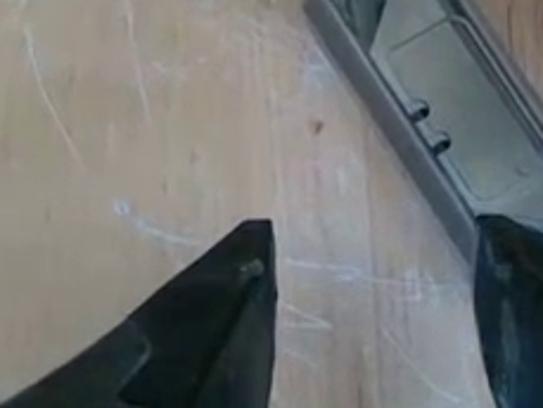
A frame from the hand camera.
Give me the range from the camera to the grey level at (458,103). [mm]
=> 131 millimeters
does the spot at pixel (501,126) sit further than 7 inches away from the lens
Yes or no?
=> no
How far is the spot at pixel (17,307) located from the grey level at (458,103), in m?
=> 0.079 meters
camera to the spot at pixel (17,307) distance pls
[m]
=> 0.120 meters
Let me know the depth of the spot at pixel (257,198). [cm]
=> 13.0 centimeters
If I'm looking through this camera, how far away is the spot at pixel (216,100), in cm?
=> 13.1 centimeters
